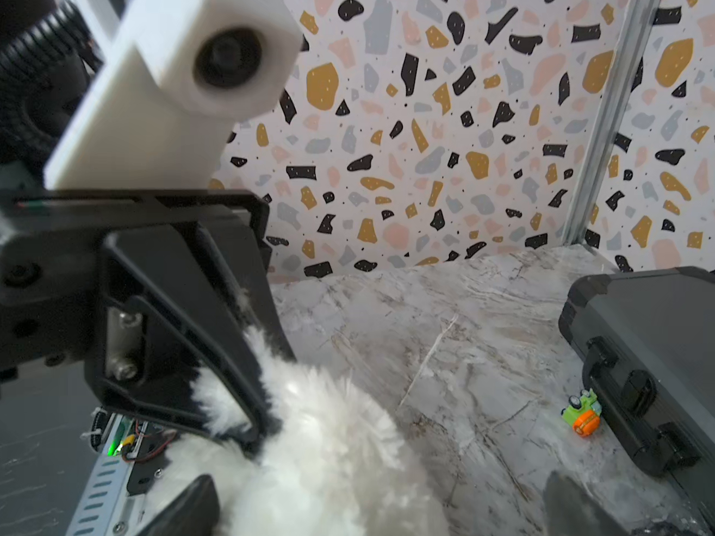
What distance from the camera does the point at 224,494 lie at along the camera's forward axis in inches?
3.75

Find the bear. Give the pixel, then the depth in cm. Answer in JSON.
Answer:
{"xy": [319, 480], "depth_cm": 8.4}

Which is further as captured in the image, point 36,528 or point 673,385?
point 36,528

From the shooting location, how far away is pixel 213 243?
0.132 meters

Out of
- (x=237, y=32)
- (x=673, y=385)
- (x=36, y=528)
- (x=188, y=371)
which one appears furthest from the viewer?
(x=36, y=528)

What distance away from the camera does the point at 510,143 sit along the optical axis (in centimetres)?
70.7

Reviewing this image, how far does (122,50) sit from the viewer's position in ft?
0.324

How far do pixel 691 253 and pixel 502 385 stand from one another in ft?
1.312

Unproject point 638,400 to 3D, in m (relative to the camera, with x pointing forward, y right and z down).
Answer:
(0.382, 0.313, 0.138)

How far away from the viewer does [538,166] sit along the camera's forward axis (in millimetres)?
734

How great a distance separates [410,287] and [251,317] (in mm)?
560

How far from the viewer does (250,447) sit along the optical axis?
114 millimetres

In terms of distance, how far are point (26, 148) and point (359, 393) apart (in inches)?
5.88

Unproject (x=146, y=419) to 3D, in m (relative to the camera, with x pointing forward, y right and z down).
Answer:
(0.129, -0.072, 0.049)

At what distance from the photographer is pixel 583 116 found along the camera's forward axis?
0.697 meters

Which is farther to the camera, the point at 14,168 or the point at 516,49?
the point at 516,49

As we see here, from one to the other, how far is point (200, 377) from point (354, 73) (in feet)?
1.952

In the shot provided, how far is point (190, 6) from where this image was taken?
0.290ft
